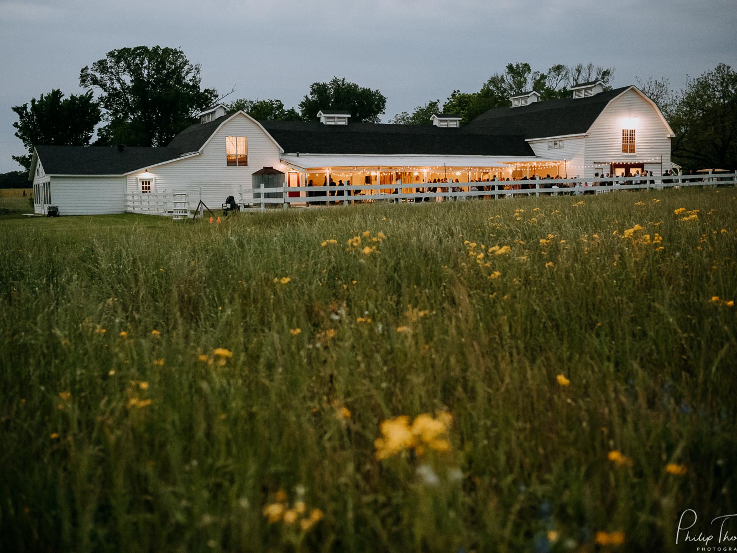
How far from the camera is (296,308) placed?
4.30m

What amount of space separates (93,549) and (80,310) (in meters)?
2.97

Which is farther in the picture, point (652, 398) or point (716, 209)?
point (716, 209)

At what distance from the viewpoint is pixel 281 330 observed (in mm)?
3850

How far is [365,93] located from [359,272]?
244ft

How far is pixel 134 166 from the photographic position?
36.5 m

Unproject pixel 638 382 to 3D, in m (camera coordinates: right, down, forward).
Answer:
(1.27, 0.50, 2.65)

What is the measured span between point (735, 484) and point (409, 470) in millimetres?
1231

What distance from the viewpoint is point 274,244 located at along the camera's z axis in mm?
6830

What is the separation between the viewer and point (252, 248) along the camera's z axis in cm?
656

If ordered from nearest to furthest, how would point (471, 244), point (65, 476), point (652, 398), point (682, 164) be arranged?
point (65, 476) → point (652, 398) → point (471, 244) → point (682, 164)

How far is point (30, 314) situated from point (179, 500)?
9.62 ft

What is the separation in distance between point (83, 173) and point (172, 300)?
114 ft

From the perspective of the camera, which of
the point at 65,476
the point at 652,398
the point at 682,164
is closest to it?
the point at 65,476

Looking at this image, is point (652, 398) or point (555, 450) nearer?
point (555, 450)

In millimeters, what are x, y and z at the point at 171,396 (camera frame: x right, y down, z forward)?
(-945, 573, 2655)

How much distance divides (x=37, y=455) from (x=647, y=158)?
47719 mm

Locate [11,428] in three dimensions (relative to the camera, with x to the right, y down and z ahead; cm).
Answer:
(-163, 69, 252)

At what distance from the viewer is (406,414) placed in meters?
2.58

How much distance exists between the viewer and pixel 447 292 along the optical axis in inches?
178

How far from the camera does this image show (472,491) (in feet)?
7.12

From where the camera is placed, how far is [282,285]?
4.76 m
